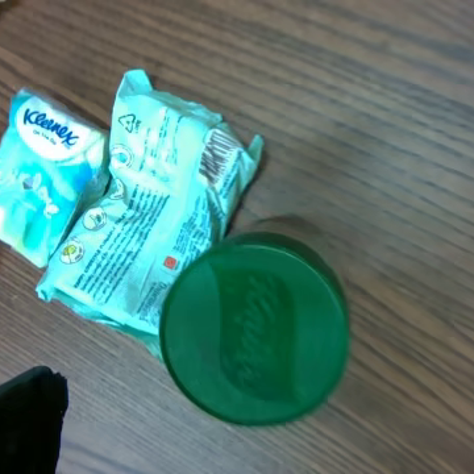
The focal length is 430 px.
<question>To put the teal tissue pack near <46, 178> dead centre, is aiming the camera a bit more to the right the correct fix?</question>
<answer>no</answer>
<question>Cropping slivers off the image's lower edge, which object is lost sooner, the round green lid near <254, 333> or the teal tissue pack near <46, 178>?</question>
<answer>the round green lid</answer>
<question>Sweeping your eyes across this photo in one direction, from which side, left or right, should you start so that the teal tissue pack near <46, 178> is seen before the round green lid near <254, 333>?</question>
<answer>left</answer>
